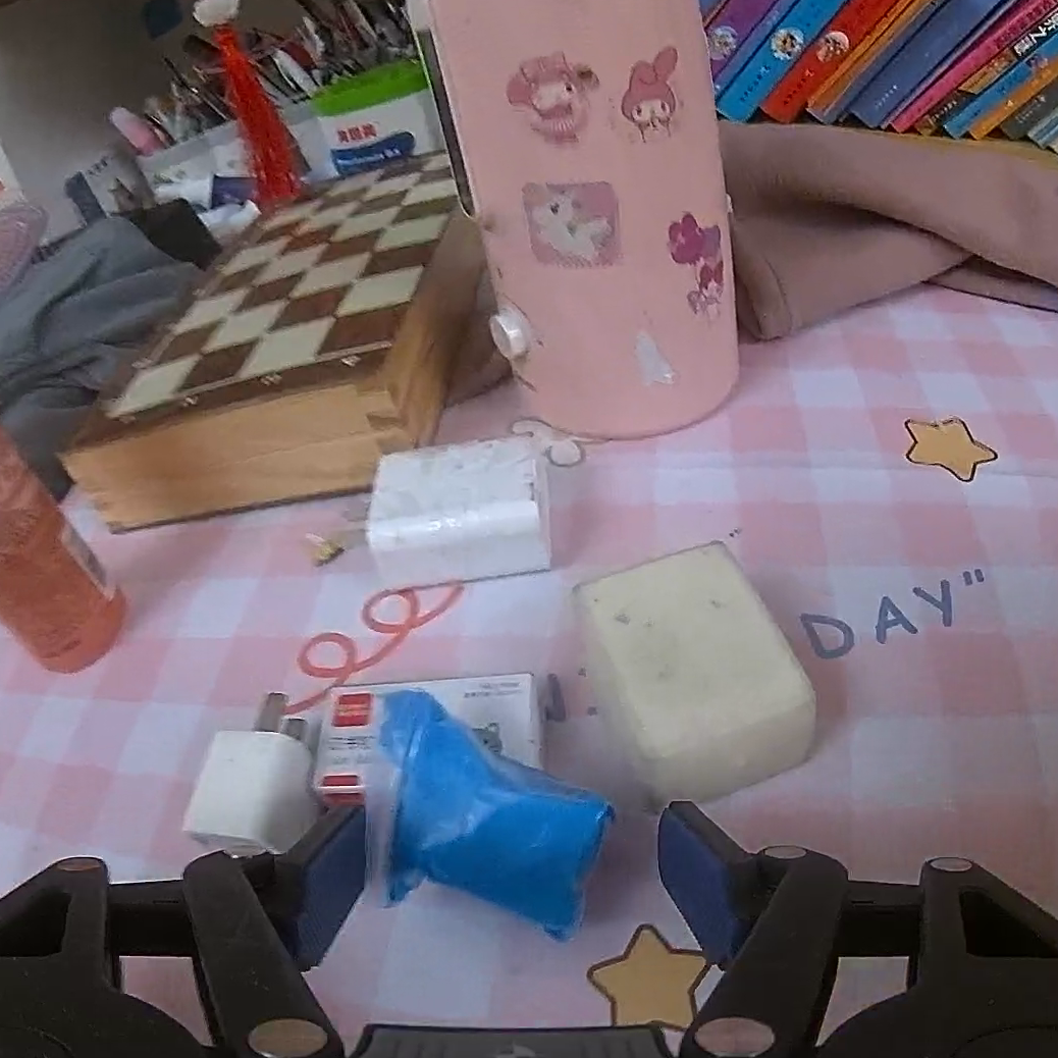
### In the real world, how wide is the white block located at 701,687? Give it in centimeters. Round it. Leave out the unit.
4

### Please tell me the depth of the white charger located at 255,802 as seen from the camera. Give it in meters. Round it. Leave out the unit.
0.17

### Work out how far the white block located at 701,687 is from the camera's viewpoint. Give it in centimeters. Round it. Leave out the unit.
16

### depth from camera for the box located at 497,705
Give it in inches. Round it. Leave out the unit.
7

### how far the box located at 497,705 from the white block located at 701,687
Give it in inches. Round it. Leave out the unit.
2

